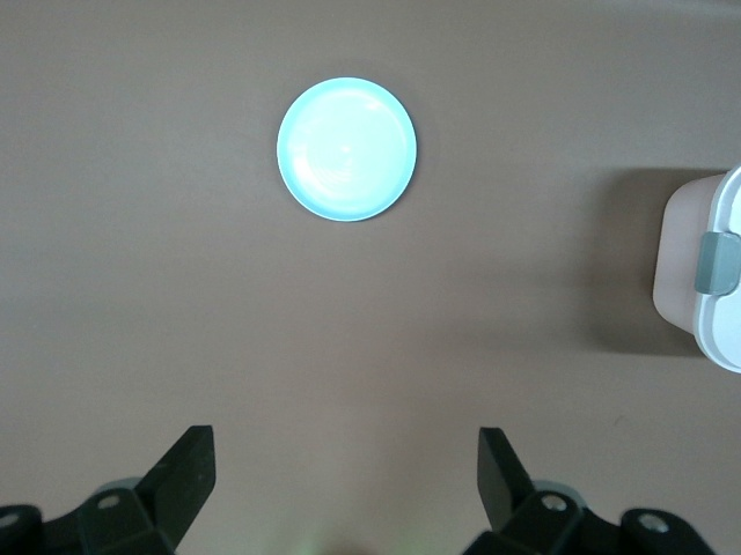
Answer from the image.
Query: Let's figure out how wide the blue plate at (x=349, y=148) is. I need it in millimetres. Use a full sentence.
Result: From the image, the width of the blue plate at (x=349, y=148) is estimated at 186 mm.
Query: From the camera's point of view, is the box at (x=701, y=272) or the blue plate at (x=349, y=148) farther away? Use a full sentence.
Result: Of the blue plate at (x=349, y=148) and the box at (x=701, y=272), the camera is farther from the blue plate.
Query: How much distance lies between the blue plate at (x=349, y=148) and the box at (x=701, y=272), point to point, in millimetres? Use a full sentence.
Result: distance from the blue plate at (x=349, y=148) to the box at (x=701, y=272) is roughly 437 mm
